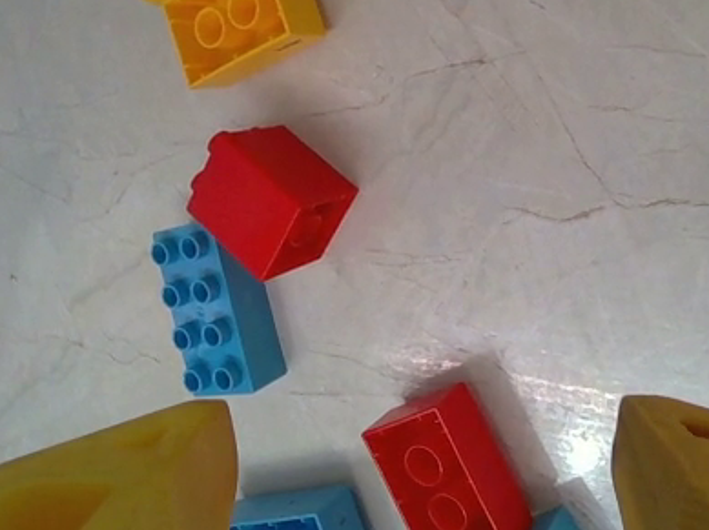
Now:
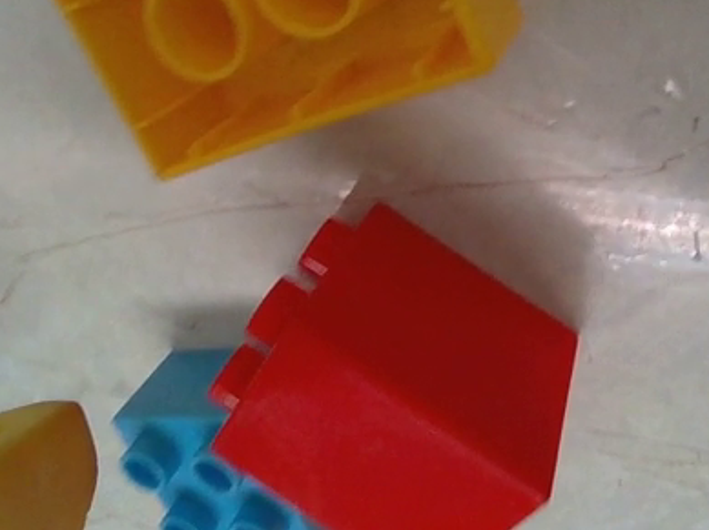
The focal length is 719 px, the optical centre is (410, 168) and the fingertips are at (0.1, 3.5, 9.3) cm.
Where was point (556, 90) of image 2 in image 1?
[345, 67]
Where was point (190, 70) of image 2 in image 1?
[206, 44]
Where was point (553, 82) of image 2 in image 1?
[343, 64]
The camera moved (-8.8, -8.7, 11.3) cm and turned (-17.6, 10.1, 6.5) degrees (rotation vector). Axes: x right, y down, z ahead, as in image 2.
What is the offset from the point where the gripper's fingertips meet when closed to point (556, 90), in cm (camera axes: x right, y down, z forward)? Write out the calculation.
Match in image 1: (345, 67)
Lens distortion: small
Without the rotation = (345, 67) rotated by (17.6, -10.1, -6.5) degrees = (173, -168)
Parallax in x = 173 - 556 = -383 px
Pixels from centre = 173 - 410 = -237 px
Depth = (focal length * move right - pixels from centre * move ahead) / parallax = (719 * (-8.8) - (-237) * 11.3) / (-383) = (-6327.2 - (-2678.1)) / (-383) = -3649.1 / (-383) = 9.5 cm
Right of the camera = (x - centre x) * depth / focal length = (556 - 410) * 9.5 / 719 = 1.9 cm
Down from the camera = (y - centre y) * depth / focal length = (90 - 168) * 9.5 / 719 = -1.0 cm
Offset = (right, down, depth) - fingertips = (1.9, -1.0, 9.5) - (0.1, 3.5, 9.3) = (1.8, -4.5, 0.2) cm
If I closed now, would that point be between the fingertips? no
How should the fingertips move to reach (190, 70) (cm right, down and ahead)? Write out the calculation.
Match in image 1: (206, 44)
Lens distortion: small
Without the rotation = (206, 44) rotated by (17.6, -10.1, -6.5) degrees = (-2, -187)
Parallax in y = -187 - 70 = -257 px
Pixels from centre = -187 - 168 = -355 px
Depth = (focal length * move down - pixels from centre * move ahead) / parallax = (719 * (-8.7) - (-355) * 11.3) / (-257) = (-6255.3 - (-4011.5)) / (-257) = -2243.8 / (-257) = 8.7 cm
Right of the camera = (x - centre x) * depth / focal length = (190 - 410) * 8.7 / 719 = -2.7 cm
Down from the camera = (y - centre y) * depth / focal length = (70 - 168) * 8.7 / 719 = -1.2 cm
Offset = (right, down, depth) - fingertips = (-2.7, -1.2, 8.7) - (0.1, 3.5, 9.3) = (-2.8, -4.7, -0.6) cm
If I closed now, would that point be between the fingertips? no
